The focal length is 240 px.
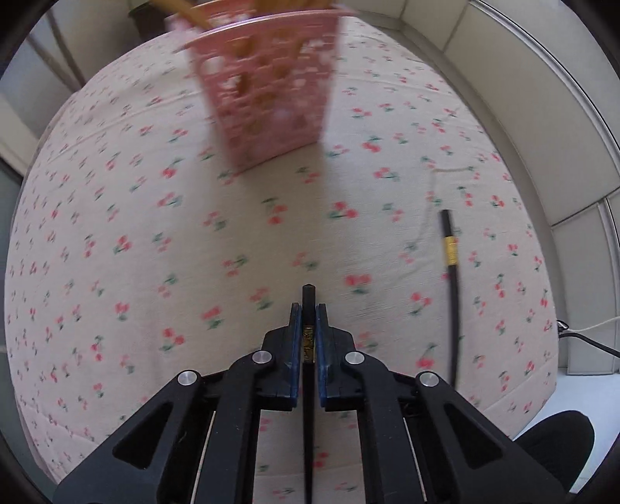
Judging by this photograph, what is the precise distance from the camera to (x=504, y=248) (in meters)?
0.149

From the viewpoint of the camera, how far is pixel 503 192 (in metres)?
0.165

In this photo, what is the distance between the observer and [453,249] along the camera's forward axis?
0.465ft

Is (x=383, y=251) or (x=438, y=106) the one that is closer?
(x=383, y=251)

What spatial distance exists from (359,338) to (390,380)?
61 millimetres

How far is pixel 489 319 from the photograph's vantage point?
13.3 centimetres

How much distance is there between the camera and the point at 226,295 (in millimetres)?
126

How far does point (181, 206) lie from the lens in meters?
0.137

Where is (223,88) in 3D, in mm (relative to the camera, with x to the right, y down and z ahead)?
(-39, -73, 82)

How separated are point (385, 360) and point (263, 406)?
3.27 inches

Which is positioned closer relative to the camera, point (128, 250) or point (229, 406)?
point (229, 406)

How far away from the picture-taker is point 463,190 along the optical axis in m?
0.159

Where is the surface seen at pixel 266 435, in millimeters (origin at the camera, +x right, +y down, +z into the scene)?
(-25, 104, 105)

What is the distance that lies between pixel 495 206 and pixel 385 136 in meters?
0.114

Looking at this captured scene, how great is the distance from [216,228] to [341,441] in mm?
148

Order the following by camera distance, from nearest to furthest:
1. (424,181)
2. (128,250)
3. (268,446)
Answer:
(268,446), (128,250), (424,181)

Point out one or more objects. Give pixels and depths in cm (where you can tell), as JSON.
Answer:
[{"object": "gold band", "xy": [451, 251]}, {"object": "cherry-print tablecloth", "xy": [136, 232], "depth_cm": 13.0}, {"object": "pink perforated plastic basket", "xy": [271, 96], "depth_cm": 10.1}]

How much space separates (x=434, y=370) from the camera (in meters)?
0.122
